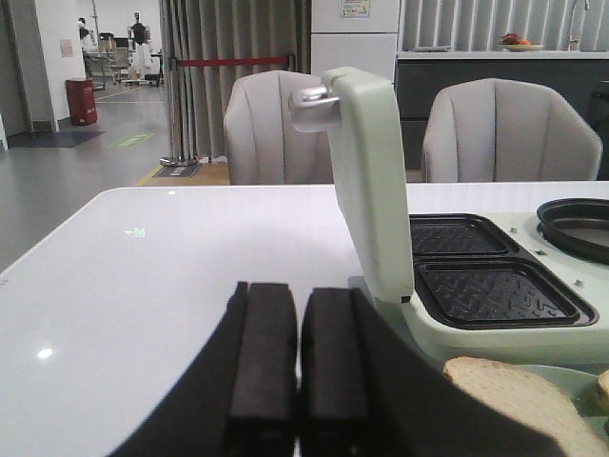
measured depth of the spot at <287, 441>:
7.3 cm.
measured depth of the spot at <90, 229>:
71.0 cm.
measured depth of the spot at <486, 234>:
53.8 cm.
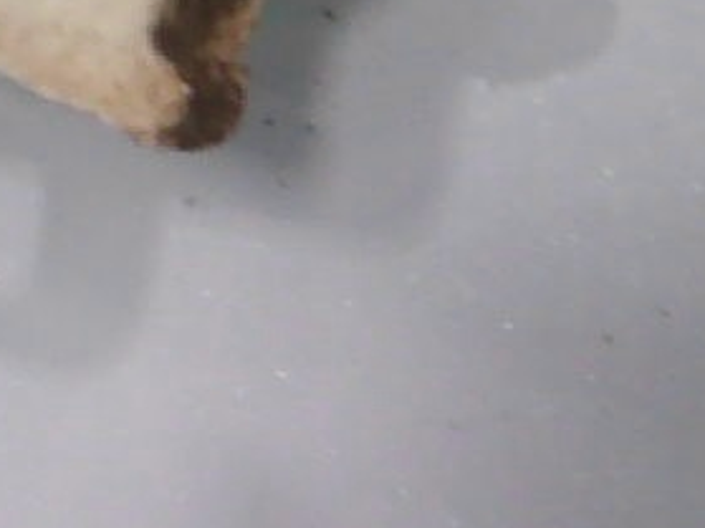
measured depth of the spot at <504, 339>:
17.7 cm.
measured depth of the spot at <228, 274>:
20.3 cm.
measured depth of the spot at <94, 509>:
23.9 cm.
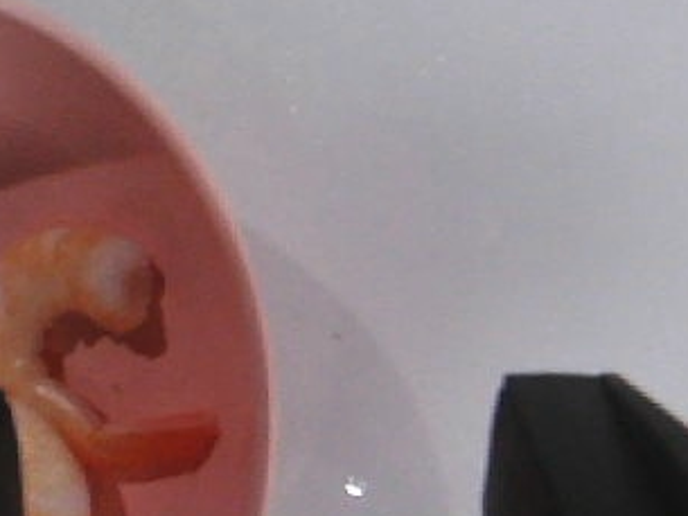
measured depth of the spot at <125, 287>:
19.7 cm.
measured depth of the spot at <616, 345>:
21.6 cm.
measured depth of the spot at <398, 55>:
21.7 cm.
